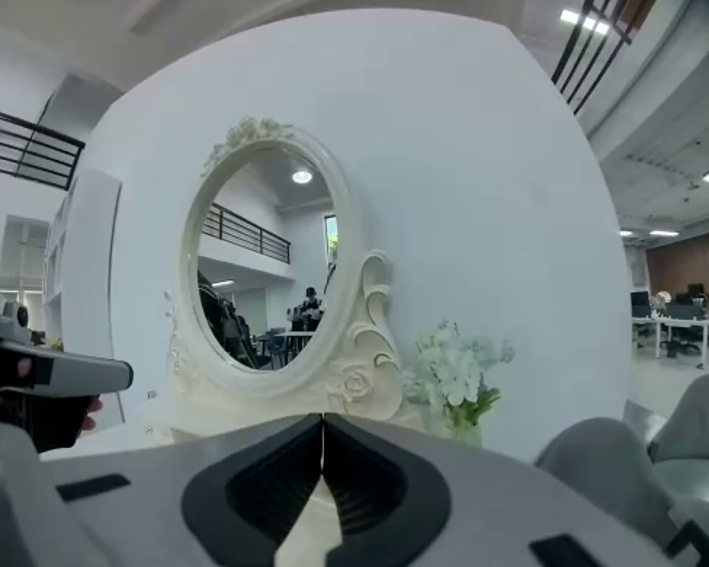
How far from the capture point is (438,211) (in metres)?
0.419

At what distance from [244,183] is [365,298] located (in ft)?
1.540

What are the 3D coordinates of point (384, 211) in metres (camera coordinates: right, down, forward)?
(0.061, -0.143, 0.433)

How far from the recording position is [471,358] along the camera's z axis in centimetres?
25.9

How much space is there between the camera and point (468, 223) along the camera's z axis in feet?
1.342

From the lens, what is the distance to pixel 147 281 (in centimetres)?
55.3

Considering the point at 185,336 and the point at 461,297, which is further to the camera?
the point at 185,336

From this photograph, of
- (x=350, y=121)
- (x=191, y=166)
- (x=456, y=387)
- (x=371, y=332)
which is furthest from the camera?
(x=191, y=166)

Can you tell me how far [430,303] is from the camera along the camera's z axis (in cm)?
39.9

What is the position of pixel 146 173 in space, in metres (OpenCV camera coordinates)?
(-0.871, -0.503, 0.649)

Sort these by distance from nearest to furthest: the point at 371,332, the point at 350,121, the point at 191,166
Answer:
1. the point at 371,332
2. the point at 350,121
3. the point at 191,166

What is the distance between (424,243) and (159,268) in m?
0.761

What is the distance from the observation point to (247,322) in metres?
0.495

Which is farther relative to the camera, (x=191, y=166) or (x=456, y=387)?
(x=191, y=166)

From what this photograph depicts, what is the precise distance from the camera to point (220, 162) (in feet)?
1.645

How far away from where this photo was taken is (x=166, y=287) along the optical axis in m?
0.519

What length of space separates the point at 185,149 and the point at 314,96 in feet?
1.621

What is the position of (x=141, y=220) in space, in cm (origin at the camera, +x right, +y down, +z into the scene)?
(-80.8, -26.8, 60.6)

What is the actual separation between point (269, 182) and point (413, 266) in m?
0.414

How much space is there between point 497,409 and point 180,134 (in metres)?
1.270

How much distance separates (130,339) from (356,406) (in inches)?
34.78

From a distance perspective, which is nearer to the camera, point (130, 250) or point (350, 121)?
point (350, 121)

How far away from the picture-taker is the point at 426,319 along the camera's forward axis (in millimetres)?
396
